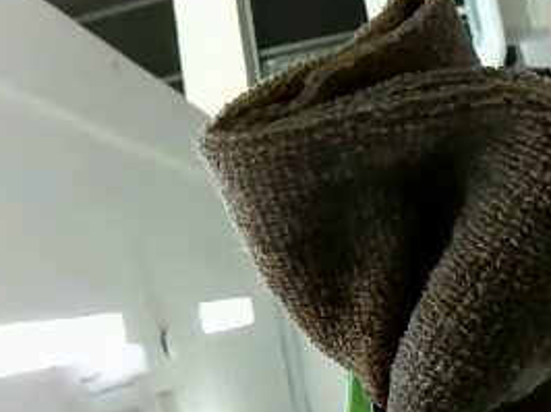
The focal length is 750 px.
A string stretched from point (489,145) to point (11,46) would measure 10.1 feet.
Along the camera's viewing axis, point (15,404) is 8.1 feet out.
Measured from the camera, point (11,46) is 9.6 feet away.
From the lens, point (94,189) is about 11.3 feet away.
Comparing how far point (489,145) and point (36,288) are from the camera, the nearer is point (489,145).
The estimated depth of point (518,346) from the camera is 0.4 feet.
In camera coordinates, point (444,121) has a depth of 0.4 feet.
